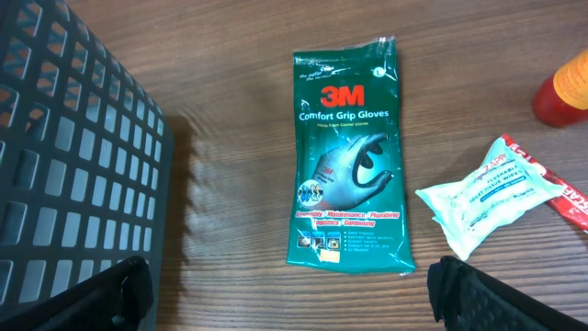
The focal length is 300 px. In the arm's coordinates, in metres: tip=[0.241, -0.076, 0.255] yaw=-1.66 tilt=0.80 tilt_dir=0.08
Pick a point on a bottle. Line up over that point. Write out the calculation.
Bottle: pixel (560, 100)
Spot straight below the gripper: (334, 270)
Error right in the picture ≈ 0.245 m
Error up in the picture ≈ 0.168 m
Picture right, in the arm's axes = (cos(yaw), sin(yaw)) = (cos(-1.66), sin(-1.66)) = (-0.089, -0.996)
Picture up, in the arm's axes = (-sin(yaw), cos(yaw)) = (0.996, -0.089)
Move = error right · picture right + error up · picture up = 0.245 · (-0.089, -0.996) + 0.168 · (0.996, -0.089) = (0.146, -0.259) m
Goal = tip + move = (0.241, -0.076) + (0.146, -0.259) = (0.387, -0.335) m
Distance to move = √(0.146² + (-0.259)²) = 0.297 m
Lined up to begin with (within 0.02 m)? 0.297 ≥ 0.02, so no
